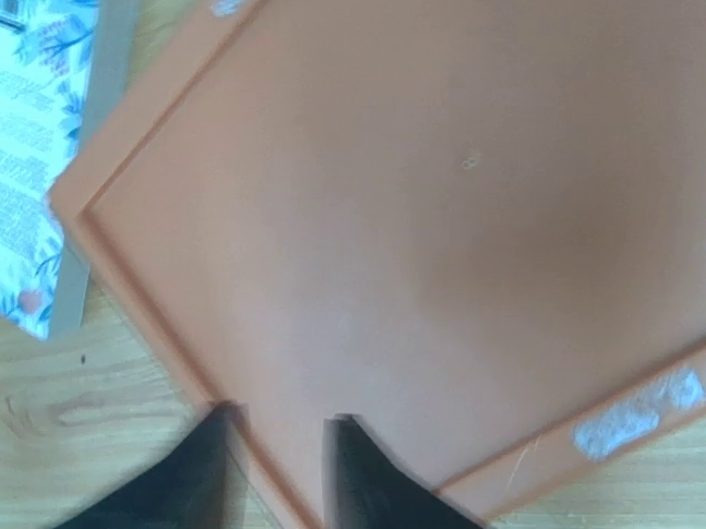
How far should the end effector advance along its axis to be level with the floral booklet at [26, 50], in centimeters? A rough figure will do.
28 cm.
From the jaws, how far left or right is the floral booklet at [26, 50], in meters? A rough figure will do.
0.14 m left.
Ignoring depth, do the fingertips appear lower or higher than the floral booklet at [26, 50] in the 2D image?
Lower.
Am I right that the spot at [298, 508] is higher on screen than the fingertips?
No.
